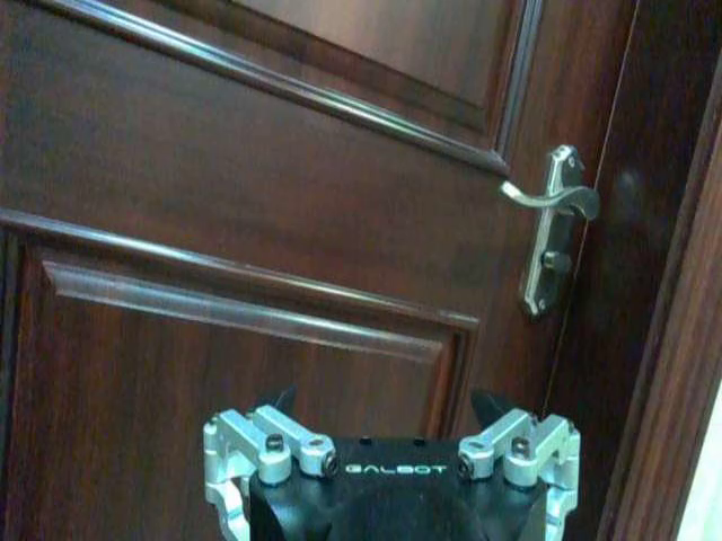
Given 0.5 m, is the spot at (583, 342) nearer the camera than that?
Yes

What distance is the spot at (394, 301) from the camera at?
0.379 m

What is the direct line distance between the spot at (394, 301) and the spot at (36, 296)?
0.310 m

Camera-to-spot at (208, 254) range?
0.330 m

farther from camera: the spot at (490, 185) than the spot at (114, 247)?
Yes

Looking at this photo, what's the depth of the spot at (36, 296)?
0.305 m

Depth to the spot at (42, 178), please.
0.293 m

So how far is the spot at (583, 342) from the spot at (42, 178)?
0.525 m

